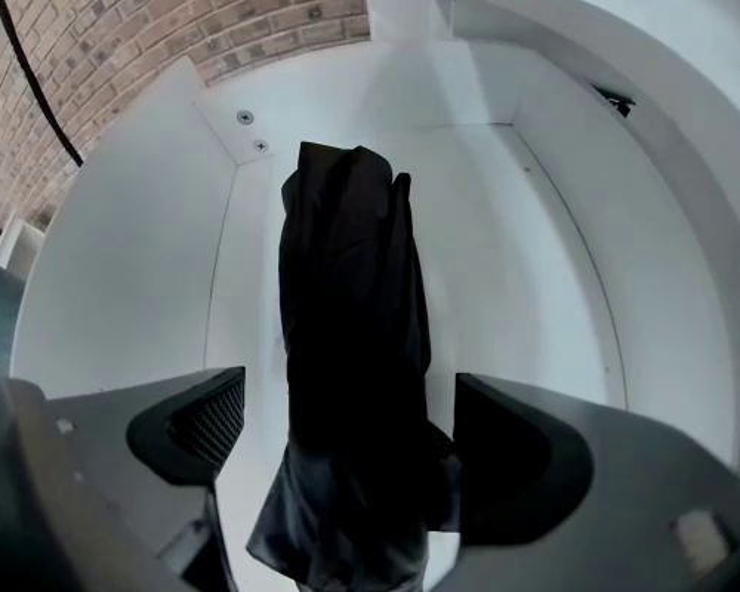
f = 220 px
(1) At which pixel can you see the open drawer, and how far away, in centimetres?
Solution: [542, 278], 13.0 centimeters
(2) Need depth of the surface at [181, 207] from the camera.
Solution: Approximately 11.5 centimeters.
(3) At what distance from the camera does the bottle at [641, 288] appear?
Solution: I don't see a bottle.
